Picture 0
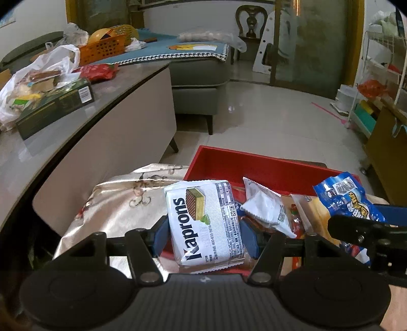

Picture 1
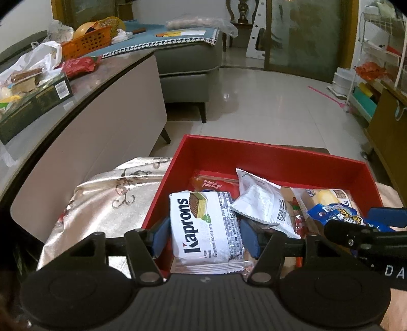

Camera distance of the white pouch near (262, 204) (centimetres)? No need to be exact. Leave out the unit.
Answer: 17
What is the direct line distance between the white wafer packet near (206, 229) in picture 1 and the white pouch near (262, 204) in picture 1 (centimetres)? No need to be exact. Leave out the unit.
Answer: 6
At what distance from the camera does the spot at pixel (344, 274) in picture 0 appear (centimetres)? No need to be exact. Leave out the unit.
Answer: 5
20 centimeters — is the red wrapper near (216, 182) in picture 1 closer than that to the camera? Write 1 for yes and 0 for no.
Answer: 0
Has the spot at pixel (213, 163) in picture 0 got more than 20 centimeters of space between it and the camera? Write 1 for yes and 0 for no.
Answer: 1
